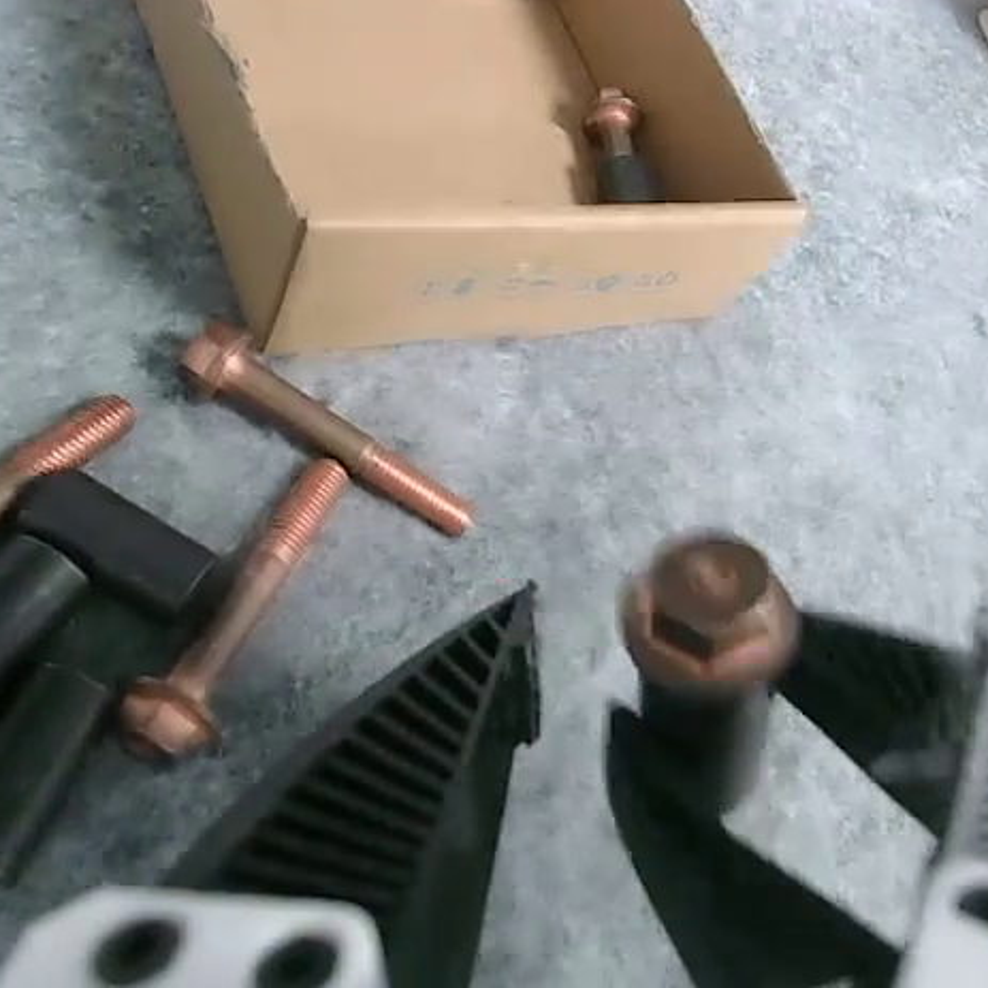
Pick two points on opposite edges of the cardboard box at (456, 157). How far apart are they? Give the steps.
Physical span ≈ 16.3 cm
Edges: (190, 157), (771, 157)
Apparent span = 771 − 190 = 581 px
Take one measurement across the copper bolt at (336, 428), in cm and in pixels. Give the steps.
Physical span ≈ 7.1 cm
Edges: (191, 344), (468, 504)
Apparent span = √((468 − 191)² + (504 − 344)²) = 320 px
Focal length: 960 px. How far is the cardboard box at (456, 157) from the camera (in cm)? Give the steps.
Depth = focal length × physical span ÷ apparent span = 960 × 16.3 ÷ 581 = 26.9 cm
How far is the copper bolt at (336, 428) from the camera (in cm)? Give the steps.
Depth = focal length × physical span ÷ apparent span = 960 × 7.1 ÷ 320 = 21.3 cm
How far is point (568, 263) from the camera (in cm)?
24.8
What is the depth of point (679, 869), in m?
0.111
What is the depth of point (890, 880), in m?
0.245
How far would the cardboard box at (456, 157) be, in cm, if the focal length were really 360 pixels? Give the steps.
Depth = focal length × physical span ÷ apparent span = 360 × 16.3 ÷ 581 = 10.1 cm
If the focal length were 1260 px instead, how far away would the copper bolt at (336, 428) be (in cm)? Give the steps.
Depth = focal length × physical span ÷ apparent span = 1260 × 7.1 ÷ 320 = 28.0 cm
